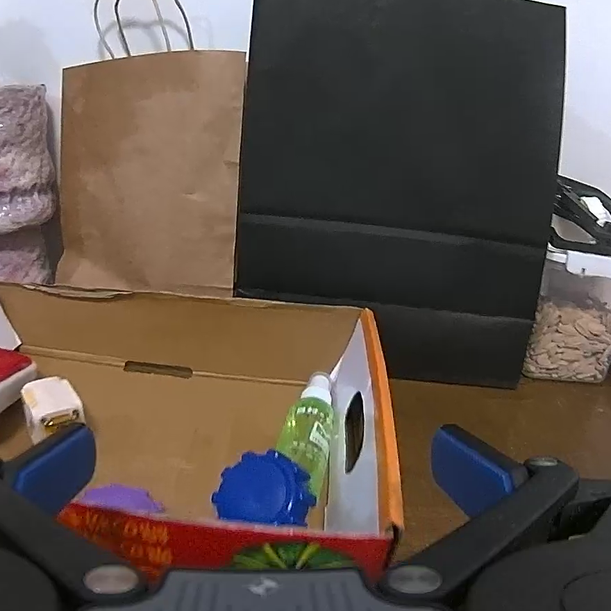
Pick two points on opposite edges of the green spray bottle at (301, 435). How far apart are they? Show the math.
Physical size ≈ 3.3 cm
Opposite edges: (281, 431), (331, 441)
Size in the image = √((331 − 281)² + (441 − 431)²) = 51 px
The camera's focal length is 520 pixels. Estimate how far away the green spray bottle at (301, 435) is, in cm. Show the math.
Depth = focal length × physical size ÷ size in the image = 520 × 3.3 ÷ 51 = 33.6 cm
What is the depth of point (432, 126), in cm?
36.7
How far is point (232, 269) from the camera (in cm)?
47.2
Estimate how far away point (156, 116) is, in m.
0.452
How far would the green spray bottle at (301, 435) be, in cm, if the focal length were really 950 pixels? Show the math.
Depth = focal length × physical size ÷ size in the image = 950 × 3.3 ÷ 51 = 61.5 cm
